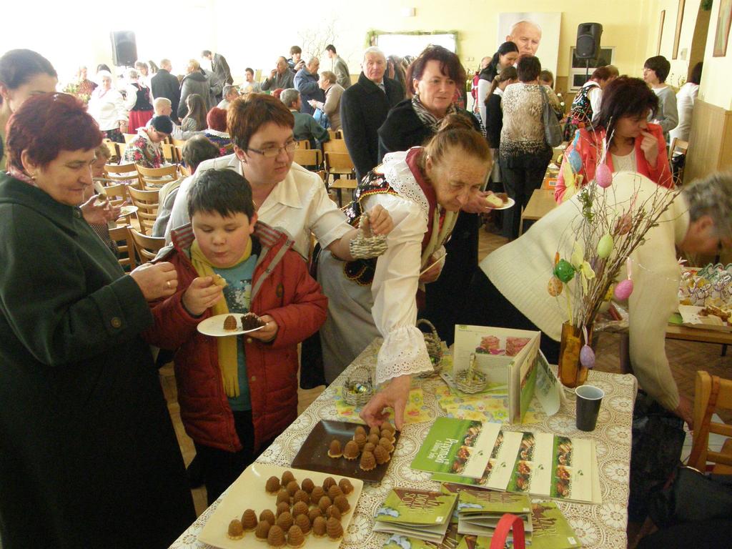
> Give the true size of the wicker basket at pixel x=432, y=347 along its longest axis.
0.16m.
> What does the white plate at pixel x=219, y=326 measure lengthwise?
0.17m.
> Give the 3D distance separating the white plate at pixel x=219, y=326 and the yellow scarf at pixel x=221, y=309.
0.15m.
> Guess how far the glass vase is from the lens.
2.46m.
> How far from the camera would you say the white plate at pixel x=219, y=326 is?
2.29m.
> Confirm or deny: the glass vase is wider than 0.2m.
Nope.
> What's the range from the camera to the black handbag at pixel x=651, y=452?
2.61m.
